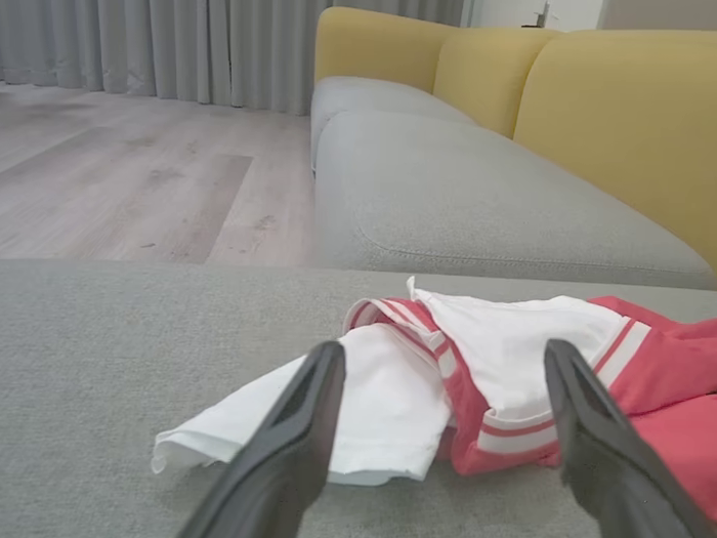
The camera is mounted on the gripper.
Distance, the spot at pixel (600, 37) to the spot at pixel (433, 171)? In inches, please. A rough figure will do. Return JSON.
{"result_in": 30}
Depth estimate for the spot at pixel (600, 37), please. In inches, please. A rough figure will do. Return JSON.
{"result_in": 49}
Give the depth of the spot at pixel (142, 60) relative to the camera. In inches, please. A rough figure will do. Return JSON.
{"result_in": 136}
closer to camera: the spot at pixel (433, 171) or the spot at pixel (509, 317)? Return JSON.
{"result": "spot at pixel (509, 317)"}
What is the distance between the camera and the spot at pixel (327, 417)? In inches, please. A rough figure will do. Return JSON.
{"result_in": 3}
From the spot at pixel (142, 60), how far is the spot at pixel (175, 187)? In inches, please. A rough figure will do. Return JSON.
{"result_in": 79}
